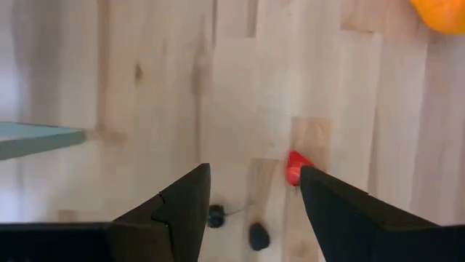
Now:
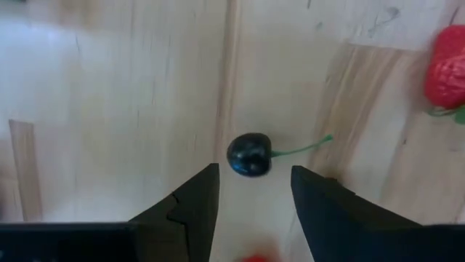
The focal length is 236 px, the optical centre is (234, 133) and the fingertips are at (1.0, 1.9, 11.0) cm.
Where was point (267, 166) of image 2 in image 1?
[221, 221]
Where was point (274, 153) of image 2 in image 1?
[225, 213]
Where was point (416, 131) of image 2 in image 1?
[290, 200]
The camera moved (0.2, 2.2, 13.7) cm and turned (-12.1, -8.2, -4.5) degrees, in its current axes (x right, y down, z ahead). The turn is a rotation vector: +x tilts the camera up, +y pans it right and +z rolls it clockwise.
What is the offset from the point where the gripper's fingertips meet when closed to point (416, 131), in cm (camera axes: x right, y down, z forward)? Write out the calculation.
In image 1: (290, 200)
Lens distortion: small
With the camera's turn undone = (290, 200) rotated by (12.1, 8.2, 4.5) degrees = (321, 156)
Shift in x = 321 - 416 = -95 px
Pixels from centre = 321 - 234 = 87 px
Depth = (focal length * move right - pixels from centre * move ahead) / shift = (236 * 0.2 - 87 * 13.7) / (-95) = (47.2 - 1191.9) / (-95) = -1144.7 / (-95) = 12.0 cm
Right of the camera = (x - centre x) * depth / focal length = (416 - 234) * 12.0 / 236 = 9.3 cm
Down from the camera = (y - centre y) * depth / focal length = (131 - 133) * 12.0 / 236 = -0.1 cm
From the fingertips = (right, down, depth) - fingertips = (9.3, -0.1, 12.0) - (1.0, 1.9, 11.0) = (8.3, -2.0, 1.0) cm
Between the fingers? no
